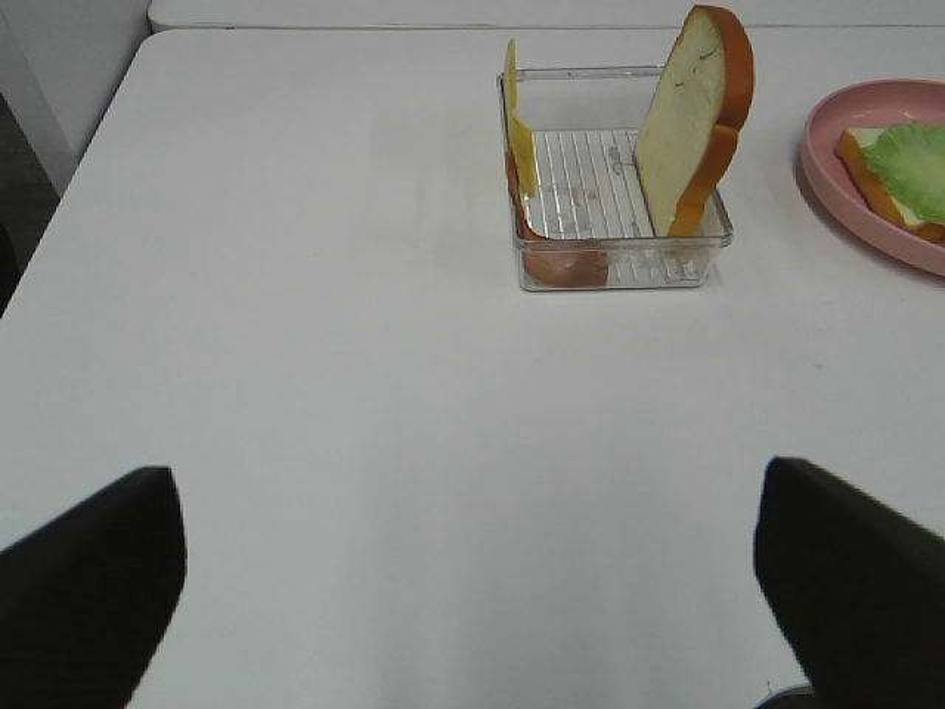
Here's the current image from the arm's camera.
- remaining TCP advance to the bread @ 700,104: 36.1 cm
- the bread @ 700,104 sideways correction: Right: 14.6 cm
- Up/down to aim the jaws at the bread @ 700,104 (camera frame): Up
